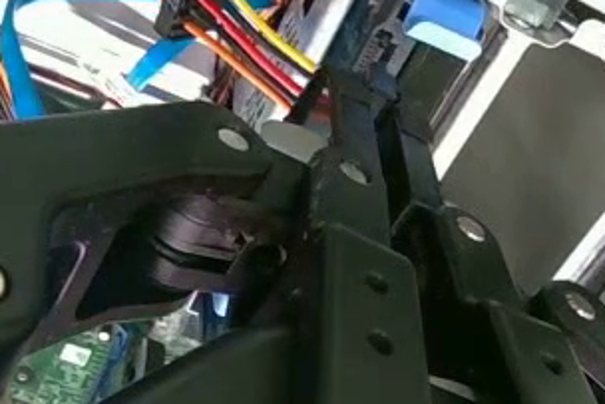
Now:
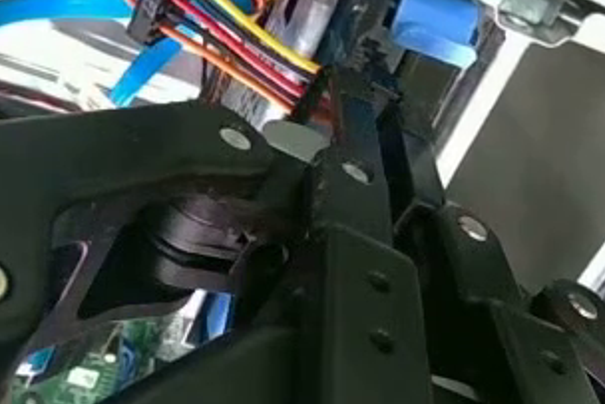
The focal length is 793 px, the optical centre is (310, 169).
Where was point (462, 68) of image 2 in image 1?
[467, 62]
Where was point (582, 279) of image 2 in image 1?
[565, 267]
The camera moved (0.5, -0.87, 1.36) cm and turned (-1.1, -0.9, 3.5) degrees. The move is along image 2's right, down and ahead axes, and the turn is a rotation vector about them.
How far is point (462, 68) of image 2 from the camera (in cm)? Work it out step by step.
Match in image 1: (467, 62)
Lens distortion: small
With the camera's turn undone = (467, 62) rotated by (1.1, 0.9, -3.5) degrees = (473, 36)
Parallax in y = 36 - 68 = -32 px
Pixels from centre = 36 - 169 = -133 px
Depth = (focal length * move down - pixels from centre * move ahead) / parallax = (793 * (-0.87) - (-133) * 1.36) / (-32) = (-689.91 - (-180.88)) / (-32) = -509.03 / (-32) = 15.9 cm
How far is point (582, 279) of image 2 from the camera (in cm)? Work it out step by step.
Match in image 1: (565, 267)
Lens distortion: small
With the camera's turn undone = (565, 267) rotated by (1.1, 0.9, -3.5) degrees = (583, 236)
Parallax in y = 236 - 279 = -43 px
Pixels from centre = 236 - 169 = 67 px
Depth = (focal length * move down - pixels from centre * move ahead) / parallax = (793 * (-0.87) - 67 * 1.36) / (-43) = (-689.91 - 91.12) / (-43) = -781.03 / (-43) = 18.2 cm
